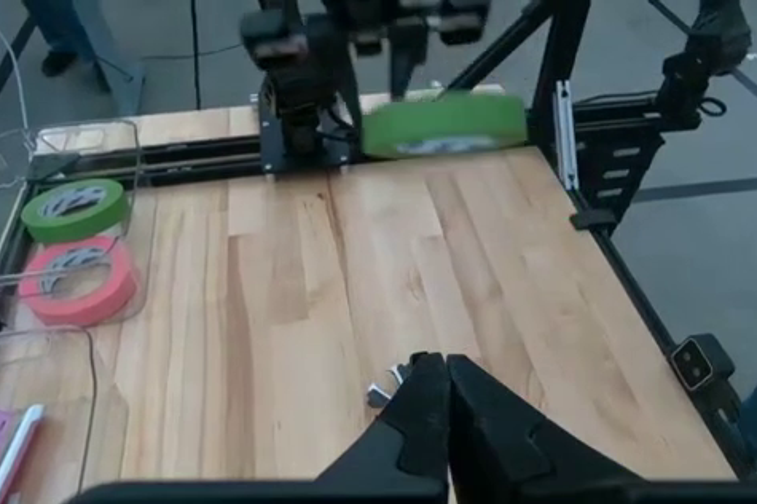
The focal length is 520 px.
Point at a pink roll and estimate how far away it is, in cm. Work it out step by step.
Position in the image: (86, 310)
Edges: (19, 296), (131, 273)
Span in the image = sqrt((131 - 19)^2 + (296 - 273)^2) = 114 px
Physical span: about 12.4 cm
Depth = focal length * physical span / span in the image = 520 * 12.4 / 114 = 56.6 cm
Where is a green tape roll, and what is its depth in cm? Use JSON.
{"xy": [83, 206], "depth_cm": 66.0}
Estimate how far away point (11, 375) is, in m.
0.536
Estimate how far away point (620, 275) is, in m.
0.648
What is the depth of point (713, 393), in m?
0.518
